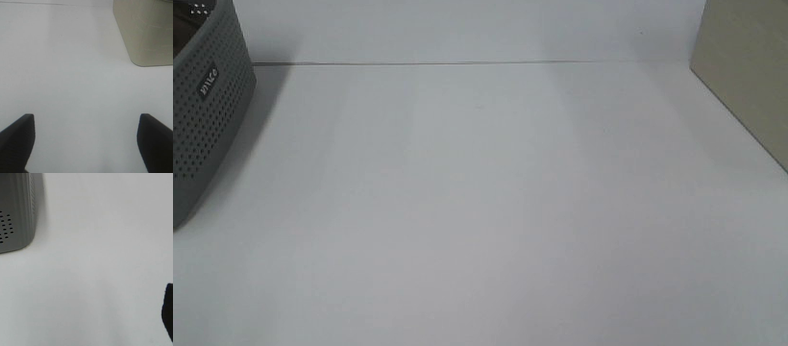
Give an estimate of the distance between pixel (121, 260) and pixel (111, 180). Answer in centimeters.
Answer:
25.6 centimeters
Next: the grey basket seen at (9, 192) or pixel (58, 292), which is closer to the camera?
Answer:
The grey basket seen at (9, 192)
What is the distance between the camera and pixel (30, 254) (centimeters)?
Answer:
43.3 centimeters
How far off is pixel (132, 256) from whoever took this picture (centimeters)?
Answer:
45.4 centimeters
